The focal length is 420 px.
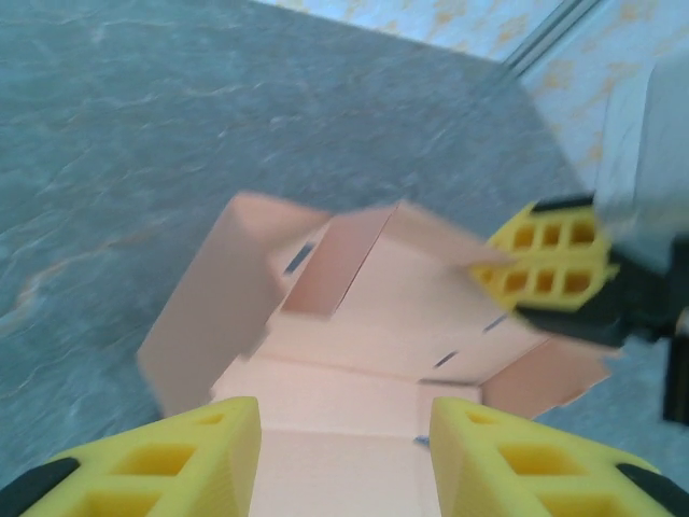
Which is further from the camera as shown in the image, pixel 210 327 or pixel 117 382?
pixel 117 382

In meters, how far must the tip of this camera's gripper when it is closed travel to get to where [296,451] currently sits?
0.168

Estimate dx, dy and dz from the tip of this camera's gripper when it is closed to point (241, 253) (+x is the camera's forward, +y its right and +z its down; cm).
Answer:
(4.2, -3.2, -3.7)

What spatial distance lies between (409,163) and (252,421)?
1.210ft

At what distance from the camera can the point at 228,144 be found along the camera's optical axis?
32.0 cm

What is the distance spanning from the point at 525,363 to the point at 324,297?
0.669 feet

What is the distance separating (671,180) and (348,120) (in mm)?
345

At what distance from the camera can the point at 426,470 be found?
28.0 cm

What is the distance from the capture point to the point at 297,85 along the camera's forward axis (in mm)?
389

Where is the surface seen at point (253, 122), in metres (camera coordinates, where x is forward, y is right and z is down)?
(0.342, -0.069, -0.111)

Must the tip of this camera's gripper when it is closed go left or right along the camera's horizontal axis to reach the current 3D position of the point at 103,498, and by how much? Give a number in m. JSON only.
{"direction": "left", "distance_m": 0.034}

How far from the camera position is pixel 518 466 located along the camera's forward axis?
0.072 m

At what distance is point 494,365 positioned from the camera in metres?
0.294

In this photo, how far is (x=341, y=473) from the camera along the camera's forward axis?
25.0 cm

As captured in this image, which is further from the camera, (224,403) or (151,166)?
(151,166)

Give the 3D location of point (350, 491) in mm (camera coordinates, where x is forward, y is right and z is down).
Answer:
(248, 7, 137)

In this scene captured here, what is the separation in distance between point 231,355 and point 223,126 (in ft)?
0.775

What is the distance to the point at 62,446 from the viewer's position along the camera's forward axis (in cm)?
19.4

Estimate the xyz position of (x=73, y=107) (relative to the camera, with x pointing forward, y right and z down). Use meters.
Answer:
(0.270, -0.171, -0.098)

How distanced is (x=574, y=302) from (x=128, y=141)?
0.274 m

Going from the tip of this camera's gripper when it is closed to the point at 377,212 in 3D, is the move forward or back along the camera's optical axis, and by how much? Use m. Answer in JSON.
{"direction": "forward", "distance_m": 0.052}

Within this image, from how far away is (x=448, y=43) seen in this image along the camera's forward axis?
61.0 centimetres

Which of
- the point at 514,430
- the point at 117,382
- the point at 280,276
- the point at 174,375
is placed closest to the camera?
the point at 514,430

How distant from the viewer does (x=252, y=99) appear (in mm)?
353

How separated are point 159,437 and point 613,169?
0.108 meters

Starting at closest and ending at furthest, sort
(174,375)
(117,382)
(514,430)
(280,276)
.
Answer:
(514,430)
(280,276)
(174,375)
(117,382)

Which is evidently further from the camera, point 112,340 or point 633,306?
point 112,340
